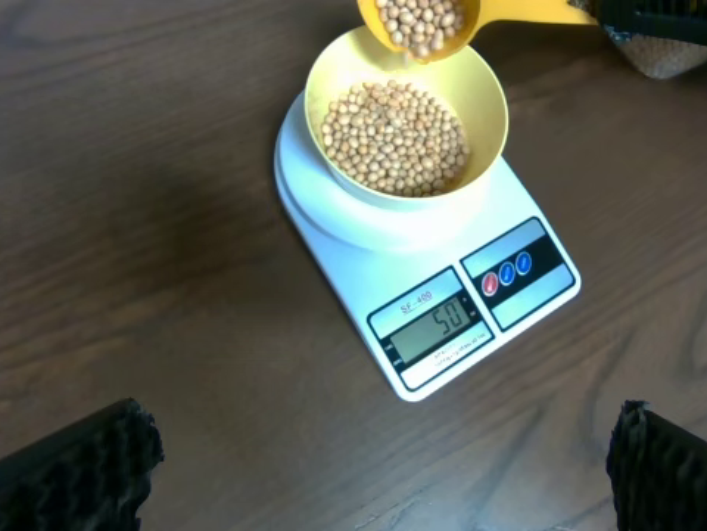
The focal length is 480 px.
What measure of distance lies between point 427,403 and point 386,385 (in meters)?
0.03

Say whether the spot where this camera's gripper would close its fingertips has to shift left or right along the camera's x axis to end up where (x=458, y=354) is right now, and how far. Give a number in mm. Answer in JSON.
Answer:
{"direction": "right", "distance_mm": 61}

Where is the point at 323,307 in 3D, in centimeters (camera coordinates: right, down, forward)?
(-2.0, 2.8, 32.2)

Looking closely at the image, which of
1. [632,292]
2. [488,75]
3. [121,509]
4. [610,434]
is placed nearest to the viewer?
[121,509]

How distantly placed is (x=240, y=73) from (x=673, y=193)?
0.35 m

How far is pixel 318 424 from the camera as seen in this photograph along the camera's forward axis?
30.1 cm

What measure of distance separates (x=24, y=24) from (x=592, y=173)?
447mm

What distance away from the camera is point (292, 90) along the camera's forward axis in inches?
14.56

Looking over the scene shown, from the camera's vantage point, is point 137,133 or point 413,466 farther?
point 137,133

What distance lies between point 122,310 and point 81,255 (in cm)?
4.7

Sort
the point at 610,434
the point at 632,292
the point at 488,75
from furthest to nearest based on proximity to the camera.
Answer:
the point at 632,292 → the point at 610,434 → the point at 488,75

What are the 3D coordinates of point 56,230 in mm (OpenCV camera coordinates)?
(-195, -23, 328)

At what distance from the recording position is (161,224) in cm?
33.3

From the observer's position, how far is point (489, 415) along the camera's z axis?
0.31m

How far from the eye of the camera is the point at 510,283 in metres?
0.31

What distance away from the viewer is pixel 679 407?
31.5cm

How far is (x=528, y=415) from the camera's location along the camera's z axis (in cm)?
30.8

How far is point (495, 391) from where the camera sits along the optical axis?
0.31m

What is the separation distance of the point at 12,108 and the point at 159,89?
0.10 m

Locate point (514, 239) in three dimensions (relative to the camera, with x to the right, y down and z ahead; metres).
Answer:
(0.110, -0.018, 0.320)

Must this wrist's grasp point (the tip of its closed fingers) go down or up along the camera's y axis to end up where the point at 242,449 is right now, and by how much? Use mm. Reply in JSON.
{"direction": "down", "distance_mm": 77}

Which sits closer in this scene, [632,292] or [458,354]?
[458,354]

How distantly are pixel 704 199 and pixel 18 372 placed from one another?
50.2cm

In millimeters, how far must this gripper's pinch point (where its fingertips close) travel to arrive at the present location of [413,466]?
223

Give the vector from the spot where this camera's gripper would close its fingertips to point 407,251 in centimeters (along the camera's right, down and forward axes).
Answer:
(2.9, -4.3, 21.0)

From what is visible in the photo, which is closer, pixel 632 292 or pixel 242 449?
pixel 242 449

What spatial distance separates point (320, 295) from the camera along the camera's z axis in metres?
0.32
